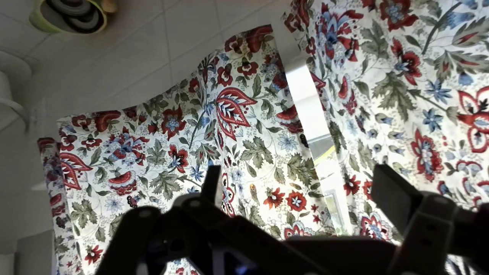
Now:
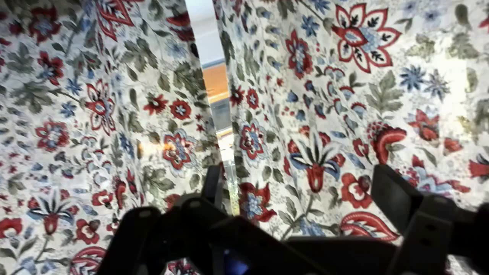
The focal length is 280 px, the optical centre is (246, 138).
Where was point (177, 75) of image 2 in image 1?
[290, 166]
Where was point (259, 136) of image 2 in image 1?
[381, 228]
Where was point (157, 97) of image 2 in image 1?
[274, 191]
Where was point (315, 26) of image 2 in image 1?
[439, 119]
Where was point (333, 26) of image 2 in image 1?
[460, 115]
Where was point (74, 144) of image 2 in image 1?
hidden
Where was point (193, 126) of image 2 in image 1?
[309, 217]
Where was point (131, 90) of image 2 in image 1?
[251, 185]
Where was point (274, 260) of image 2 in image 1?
on the gripper
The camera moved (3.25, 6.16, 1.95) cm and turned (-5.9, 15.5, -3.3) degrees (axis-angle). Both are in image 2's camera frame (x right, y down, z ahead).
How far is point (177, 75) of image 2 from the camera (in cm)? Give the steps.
In image 1: (290, 166)
Lens distortion: small
With the camera's turn undone = (290, 166) rotated by (5.9, -15.5, 3.3) degrees = (213, 137)
Disparity in y = 137 - 75 = 62 px
Pixels from centre = 137 - 138 = -1 px
Depth = (focal length * move down - pixels from centre * move ahead) / disparity = (280 * 6.16 - (-1) * 1.95) / 62 = (1724.8 - (-1.95)) / 62 = 1726.75 / 62 = 27.9 cm
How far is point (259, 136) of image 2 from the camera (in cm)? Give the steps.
In image 1: (381, 228)
Lens distortion: small
With the camera's turn undone = (381, 228) rotated by (5.9, -15.5, 3.3) degrees = (290, 196)
Disparity in y = 196 - 136 = 60 px
Pixels from centre = 196 - 138 = 58 px
Depth = (focal length * move down - pixels from centre * move ahead) / disparity = (280 * 6.16 - 58 * 1.95) / 60 = (1724.8 - 113.1) / 60 = 1611.7 / 60 = 26.9 cm
